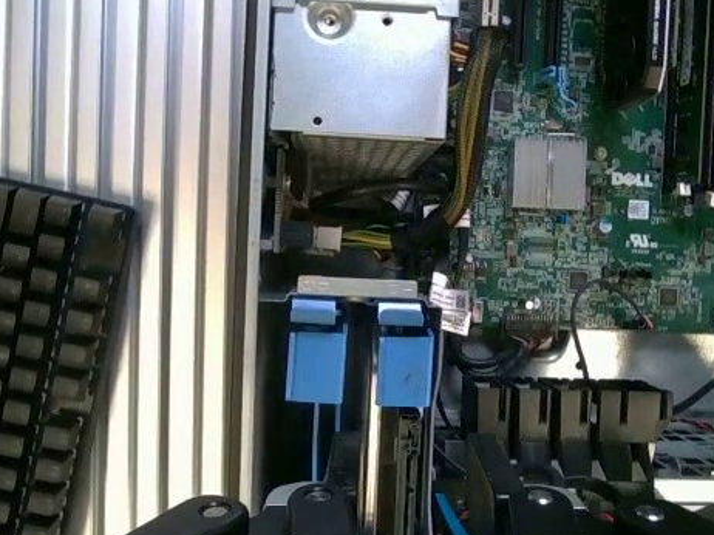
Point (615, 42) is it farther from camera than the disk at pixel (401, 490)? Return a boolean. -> true
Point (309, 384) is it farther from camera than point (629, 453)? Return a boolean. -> false
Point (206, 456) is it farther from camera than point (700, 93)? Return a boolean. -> true
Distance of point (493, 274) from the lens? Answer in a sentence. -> The range from the camera to point (493, 274) is 36.9 cm.
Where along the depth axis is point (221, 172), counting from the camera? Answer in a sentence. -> From the lens, point (221, 172) is about 38.4 cm away.
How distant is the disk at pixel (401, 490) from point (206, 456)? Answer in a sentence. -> The segment joining point (206, 456) and the disk at pixel (401, 490) has a length of 19.3 cm.
